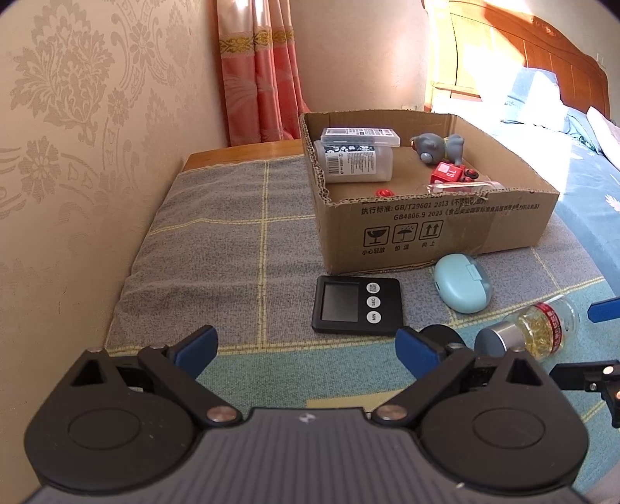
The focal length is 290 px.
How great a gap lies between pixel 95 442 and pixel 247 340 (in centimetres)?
17.3

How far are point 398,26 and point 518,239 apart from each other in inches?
54.79

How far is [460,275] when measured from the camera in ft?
0.707

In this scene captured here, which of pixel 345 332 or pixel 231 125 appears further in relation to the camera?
pixel 231 125

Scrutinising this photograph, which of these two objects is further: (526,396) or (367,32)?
(367,32)

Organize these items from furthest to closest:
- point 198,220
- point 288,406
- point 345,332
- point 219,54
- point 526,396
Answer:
point 219,54 → point 198,220 → point 345,332 → point 288,406 → point 526,396

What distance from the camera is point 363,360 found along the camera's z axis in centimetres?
19.5

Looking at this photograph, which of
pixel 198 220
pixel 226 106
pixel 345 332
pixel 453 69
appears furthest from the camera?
pixel 453 69

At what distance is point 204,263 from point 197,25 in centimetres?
62.1

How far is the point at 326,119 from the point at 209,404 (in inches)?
15.70

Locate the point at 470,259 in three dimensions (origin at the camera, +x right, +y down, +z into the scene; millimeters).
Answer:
(146, 0, 228)

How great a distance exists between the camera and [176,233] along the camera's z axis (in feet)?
0.953

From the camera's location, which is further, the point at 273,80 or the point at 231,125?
the point at 231,125

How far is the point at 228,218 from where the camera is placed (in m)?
0.309

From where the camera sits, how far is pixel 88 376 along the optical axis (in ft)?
0.223

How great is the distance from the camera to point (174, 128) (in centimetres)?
41.8

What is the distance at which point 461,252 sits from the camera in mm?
245

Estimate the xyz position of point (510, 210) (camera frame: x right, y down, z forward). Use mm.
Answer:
(186, -45, 213)

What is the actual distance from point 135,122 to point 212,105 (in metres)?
0.457

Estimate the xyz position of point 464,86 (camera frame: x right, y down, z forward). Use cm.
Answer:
(78.0, -85.4, 107.6)

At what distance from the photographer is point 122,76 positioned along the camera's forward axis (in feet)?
0.765

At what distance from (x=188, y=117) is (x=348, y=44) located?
1061 millimetres

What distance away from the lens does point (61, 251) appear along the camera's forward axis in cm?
16.4
